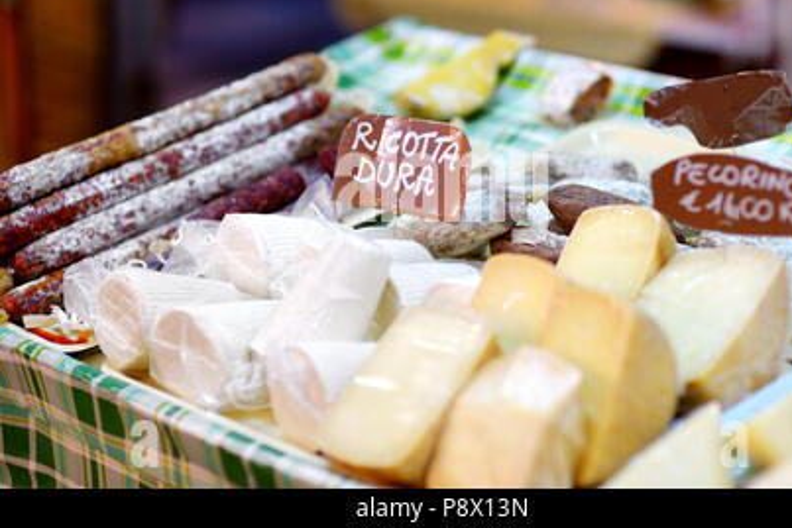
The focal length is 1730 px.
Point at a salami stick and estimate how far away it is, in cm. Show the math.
Location: (177, 197)
Edge pixels: (12, 267), (354, 114)
Span in the image = sqrt((354 - 12)^2 + (267 - 114)^2) = 375 px
Real span: about 35.6 cm
Distance = focal length * real span / span in the image = 1730 * 35.6 / 375 = 164.2 cm
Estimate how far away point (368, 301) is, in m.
1.36
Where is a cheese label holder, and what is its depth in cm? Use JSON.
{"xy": [735, 197], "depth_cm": 134.8}
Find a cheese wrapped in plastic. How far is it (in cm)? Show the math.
Location: (405, 393)
Edge pixels: (350, 466), (464, 313)
Span in the image = sqrt((464 - 350)^2 + (466 - 313)^2) = 191 px
Real span: about 13.6 cm
Distance = focal length * real span / span in the image = 1730 * 13.6 / 191 = 123.2 cm
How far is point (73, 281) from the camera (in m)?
1.52
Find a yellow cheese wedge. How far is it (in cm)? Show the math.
Location: (614, 375)
Edge pixels: (592, 291), (633, 452)
Span in the image = sqrt((633 - 592)^2 + (452 - 291)^2) = 166 px
Real span: about 11.7 cm
Distance = focal length * real span / span in the image = 1730 * 11.7 / 166 = 121.9 cm
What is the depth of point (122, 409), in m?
1.37
